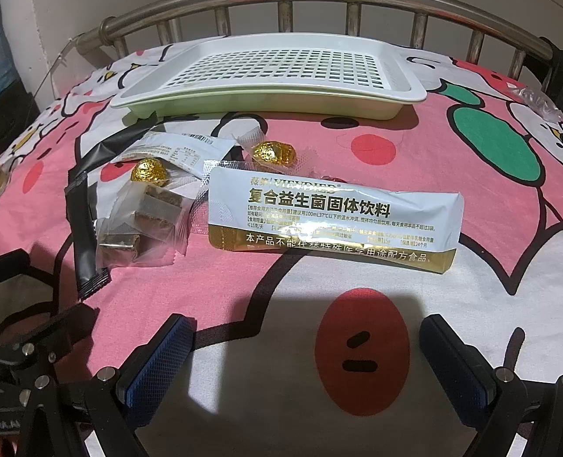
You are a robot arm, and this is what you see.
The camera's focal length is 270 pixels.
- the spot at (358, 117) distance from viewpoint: 216 millimetres
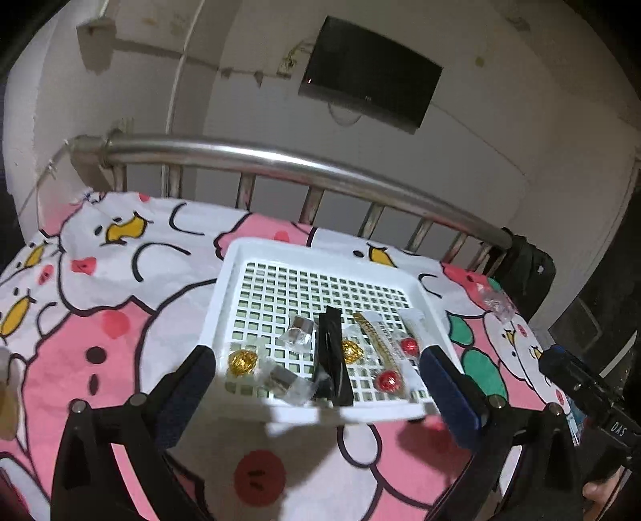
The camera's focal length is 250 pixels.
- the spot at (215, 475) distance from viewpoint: 143 millimetres
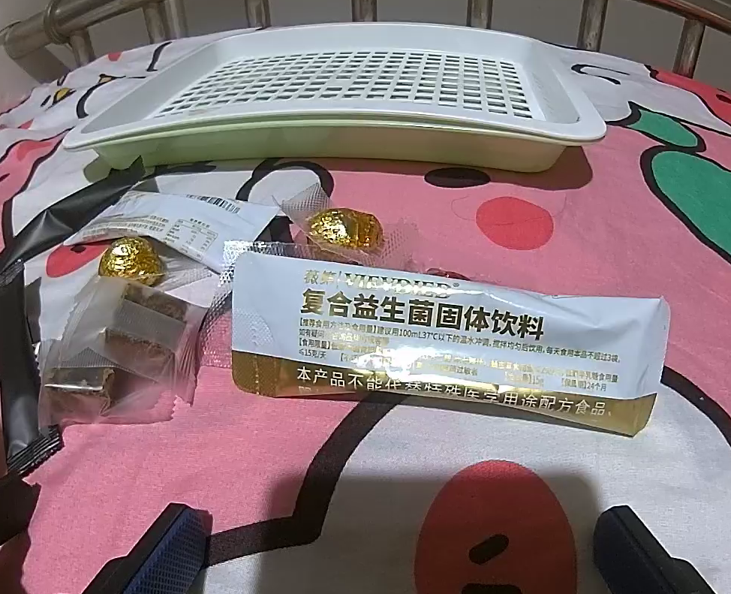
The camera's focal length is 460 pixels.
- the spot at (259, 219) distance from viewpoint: 182 millimetres
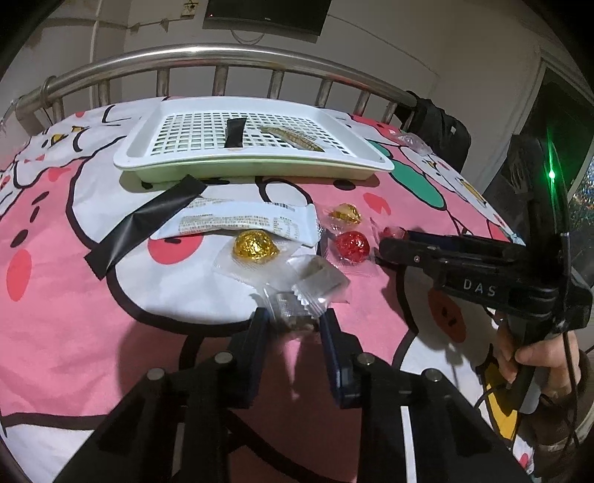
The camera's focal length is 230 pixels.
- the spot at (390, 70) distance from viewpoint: 1321 millimetres
